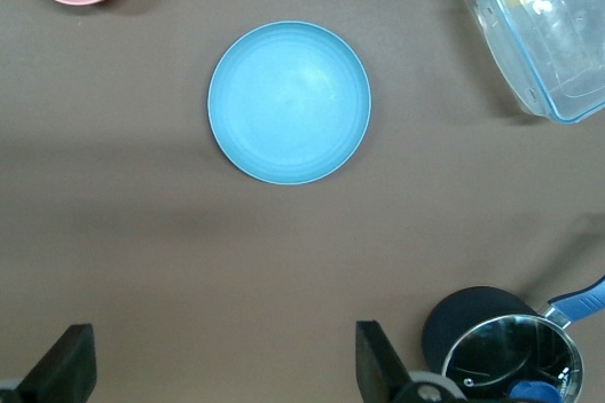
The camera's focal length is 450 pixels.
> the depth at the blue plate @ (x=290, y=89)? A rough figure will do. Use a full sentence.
Relative to the camera, the blue plate @ (x=290, y=89) sits at a depth of 22 inches.
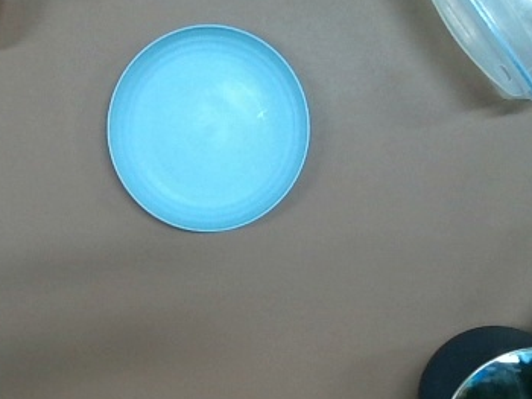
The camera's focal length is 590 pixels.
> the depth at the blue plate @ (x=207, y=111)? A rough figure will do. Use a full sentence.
Relative to the camera, the blue plate @ (x=207, y=111) sits at a depth of 23 inches.
